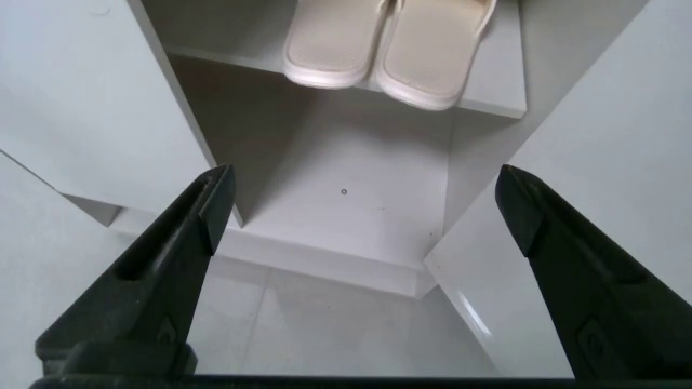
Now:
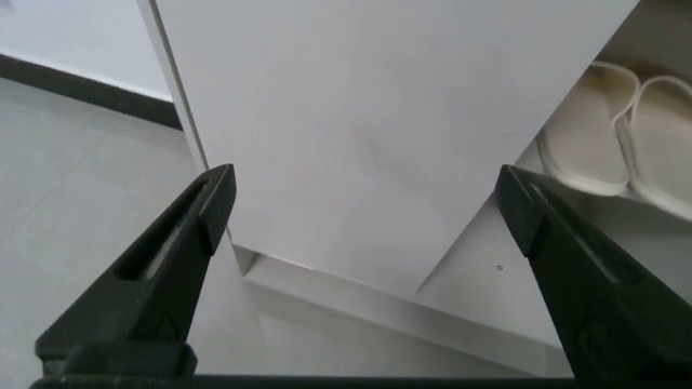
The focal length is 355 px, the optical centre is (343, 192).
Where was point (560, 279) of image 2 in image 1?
on the gripper
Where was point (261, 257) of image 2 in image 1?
[129, 206]
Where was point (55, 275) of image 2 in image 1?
out of view
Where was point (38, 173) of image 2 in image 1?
out of view
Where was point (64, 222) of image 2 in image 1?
out of view
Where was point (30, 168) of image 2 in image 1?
out of view
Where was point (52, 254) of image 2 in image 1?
out of view
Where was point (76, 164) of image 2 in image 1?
out of view
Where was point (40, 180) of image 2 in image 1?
out of view
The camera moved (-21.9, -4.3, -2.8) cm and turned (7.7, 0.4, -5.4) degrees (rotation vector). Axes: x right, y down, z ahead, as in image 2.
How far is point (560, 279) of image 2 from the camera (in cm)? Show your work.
Match in image 1: it moves with the camera, so can't triangulate
Estimated depth ≈ 9.5 cm
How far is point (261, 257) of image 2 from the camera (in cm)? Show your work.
Match in image 1: (129, 206)
Lens distortion: small
With the camera's turn undone = (129, 206) rotated by (-7.7, -0.4, 5.4) degrees = (121, 234)
Disparity in x = 121 − 261 = -140 px
Pixels from centre = 121 − 343 = -222 px
Depth = (focal length × move right − pixels from centre × move ahead) ÷ disparity = (355 × (-21.9) − (-222) × (-2.8)) ÷ (-140) = (-7774.5 − 621.6) ÷ (-140) = -8396.1 ÷ (-140) = 60.0 cm
